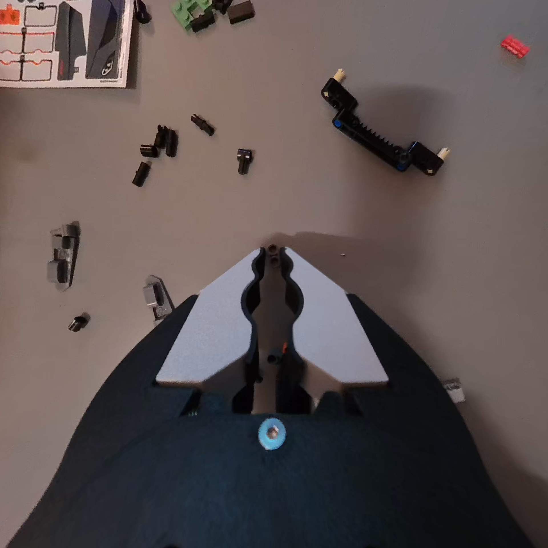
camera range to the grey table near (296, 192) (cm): 15.2
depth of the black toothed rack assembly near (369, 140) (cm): 14.1
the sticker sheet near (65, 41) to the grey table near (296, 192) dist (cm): 18.6
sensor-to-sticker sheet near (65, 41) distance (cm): 15.5
